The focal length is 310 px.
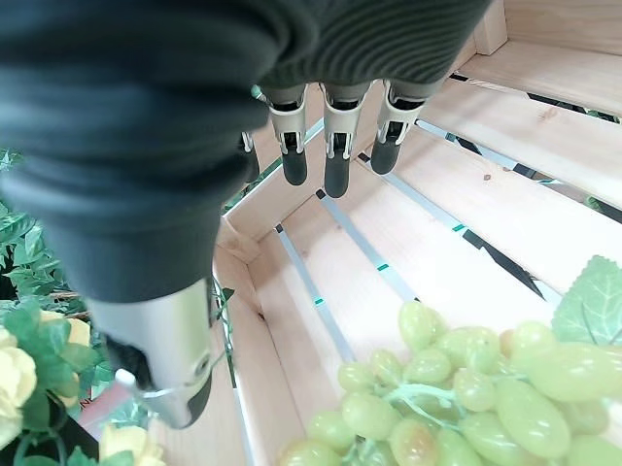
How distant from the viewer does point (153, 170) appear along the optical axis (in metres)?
0.051

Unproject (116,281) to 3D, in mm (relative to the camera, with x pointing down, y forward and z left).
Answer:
(6, 60, 35)

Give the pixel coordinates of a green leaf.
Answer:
(591, 304)

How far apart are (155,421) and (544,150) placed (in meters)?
0.349

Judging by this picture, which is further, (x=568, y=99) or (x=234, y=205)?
(x=234, y=205)

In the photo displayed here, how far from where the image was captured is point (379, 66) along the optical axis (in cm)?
7.5

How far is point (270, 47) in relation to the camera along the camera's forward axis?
0.170ft

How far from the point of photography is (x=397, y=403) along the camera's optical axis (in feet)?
0.553

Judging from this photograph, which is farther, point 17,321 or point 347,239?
point 347,239

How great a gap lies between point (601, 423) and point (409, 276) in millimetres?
140

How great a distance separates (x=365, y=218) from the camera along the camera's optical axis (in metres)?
0.324

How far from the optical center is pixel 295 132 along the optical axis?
0.521 ft

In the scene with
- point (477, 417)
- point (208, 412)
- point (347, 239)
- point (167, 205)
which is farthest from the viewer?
point (347, 239)

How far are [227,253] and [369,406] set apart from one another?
0.864 ft

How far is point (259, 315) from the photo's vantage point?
33.2 cm

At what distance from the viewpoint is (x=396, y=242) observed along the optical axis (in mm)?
285

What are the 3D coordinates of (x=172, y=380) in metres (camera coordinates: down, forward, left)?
(0.033, 0.077, 0.031)

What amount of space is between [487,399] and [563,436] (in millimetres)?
29
